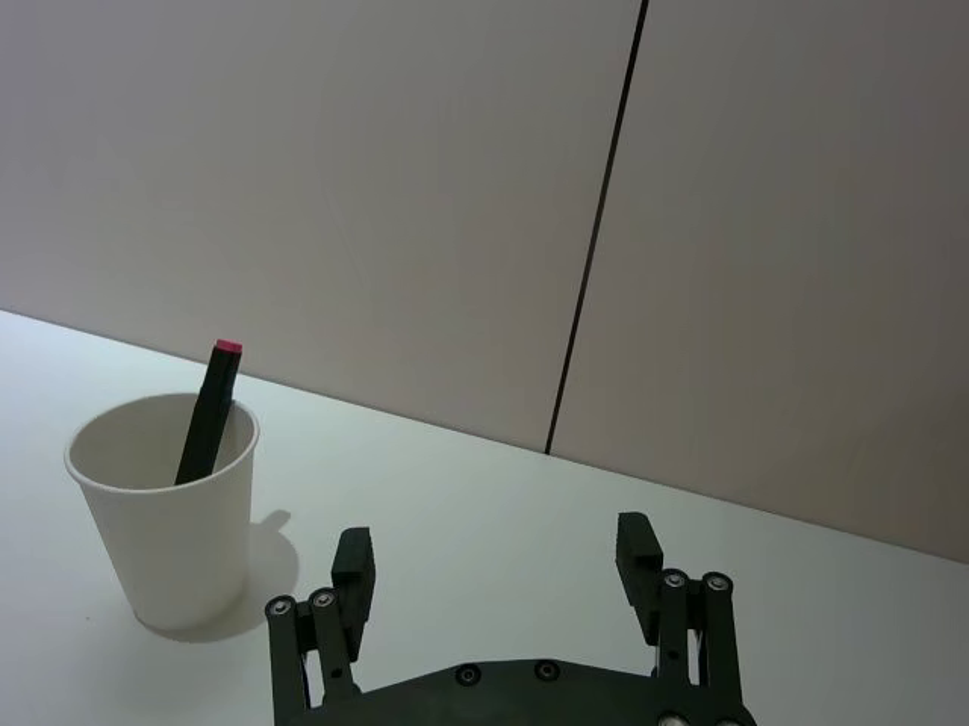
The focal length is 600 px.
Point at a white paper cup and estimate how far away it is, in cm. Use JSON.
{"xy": [176, 540], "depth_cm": 29.4}
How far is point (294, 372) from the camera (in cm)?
56.4
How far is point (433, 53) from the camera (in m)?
0.405
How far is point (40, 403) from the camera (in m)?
0.500
